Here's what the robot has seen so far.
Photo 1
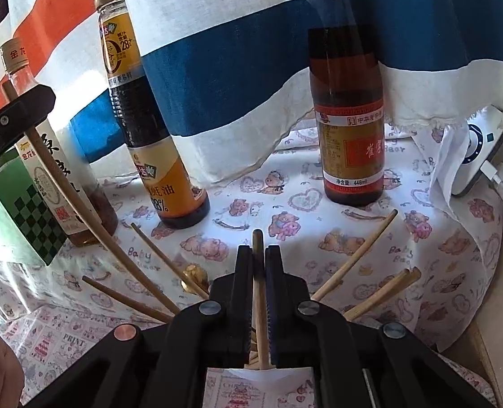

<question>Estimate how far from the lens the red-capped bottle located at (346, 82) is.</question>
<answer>19 cm</answer>
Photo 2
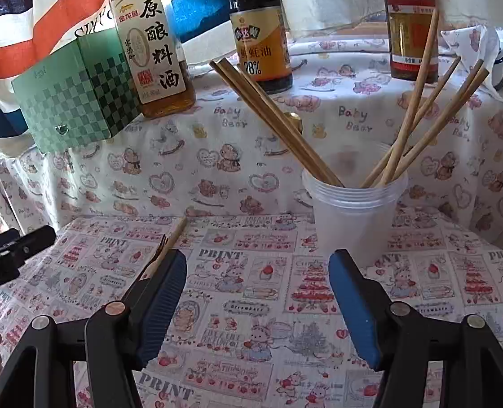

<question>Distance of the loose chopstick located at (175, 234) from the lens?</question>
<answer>35 cm</answer>
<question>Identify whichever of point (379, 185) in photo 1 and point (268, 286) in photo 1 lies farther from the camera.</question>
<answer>point (379, 185) in photo 1</answer>
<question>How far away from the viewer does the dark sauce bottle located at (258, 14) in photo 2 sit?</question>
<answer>24 cm</answer>
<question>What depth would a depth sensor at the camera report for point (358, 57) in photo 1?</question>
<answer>18 cm</answer>
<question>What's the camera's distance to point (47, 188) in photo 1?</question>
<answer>24 cm</answer>
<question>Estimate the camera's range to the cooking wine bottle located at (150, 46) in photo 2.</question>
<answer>26 cm</answer>
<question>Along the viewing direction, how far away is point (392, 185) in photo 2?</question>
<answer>20 cm</answer>
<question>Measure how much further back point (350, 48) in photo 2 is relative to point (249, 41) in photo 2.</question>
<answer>6 cm</answer>
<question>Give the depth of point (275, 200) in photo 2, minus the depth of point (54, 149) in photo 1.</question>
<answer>12 cm</answer>
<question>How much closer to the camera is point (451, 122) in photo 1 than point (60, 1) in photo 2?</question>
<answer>7 cm</answer>
